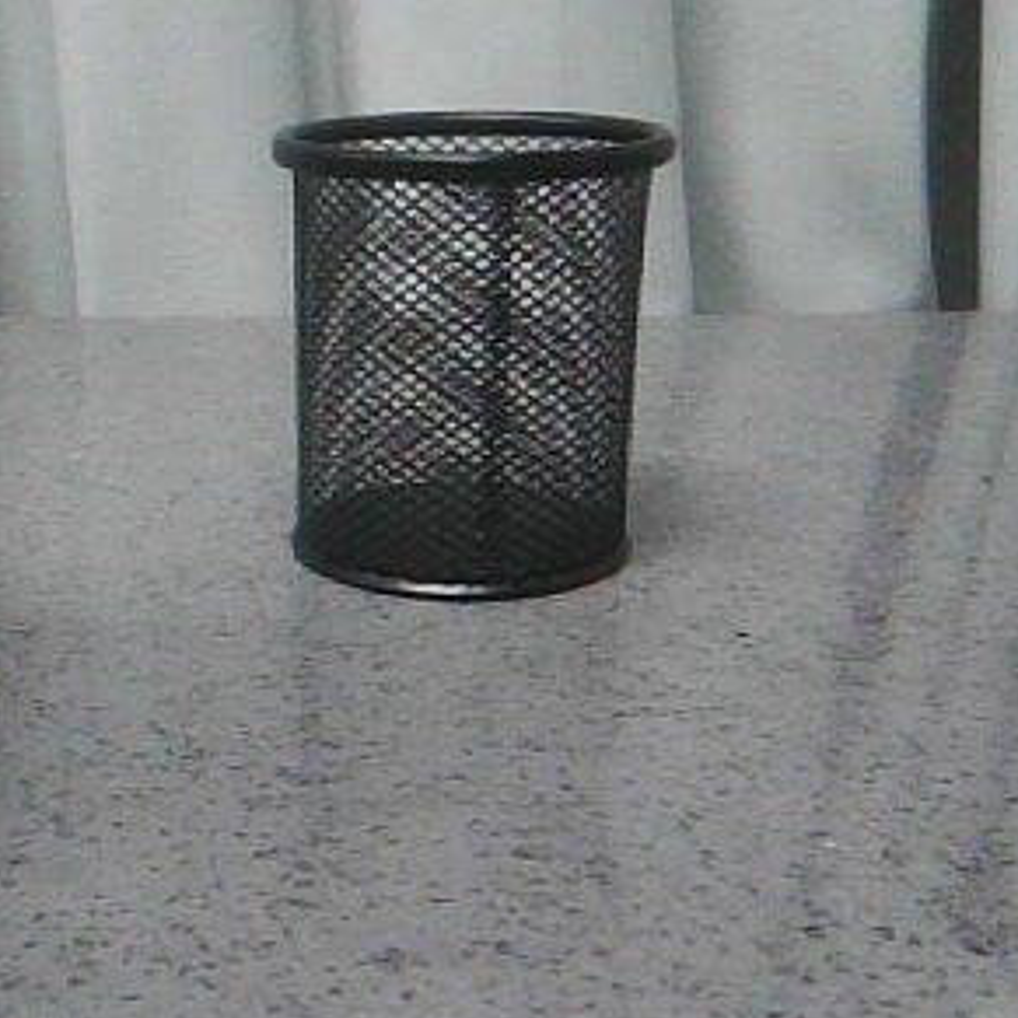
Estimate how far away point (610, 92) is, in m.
0.63
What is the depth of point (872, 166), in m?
0.68
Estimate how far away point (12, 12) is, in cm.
67.2
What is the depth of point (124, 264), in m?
0.66
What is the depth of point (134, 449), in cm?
69.1
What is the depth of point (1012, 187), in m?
0.67
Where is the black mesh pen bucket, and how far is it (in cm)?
(484, 453), 37.1 cm
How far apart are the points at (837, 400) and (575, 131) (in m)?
0.17
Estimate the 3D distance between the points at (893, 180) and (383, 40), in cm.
21.2
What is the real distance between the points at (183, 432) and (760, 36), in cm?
27.5
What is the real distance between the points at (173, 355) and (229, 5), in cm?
13.0
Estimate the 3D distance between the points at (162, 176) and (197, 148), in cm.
1.7
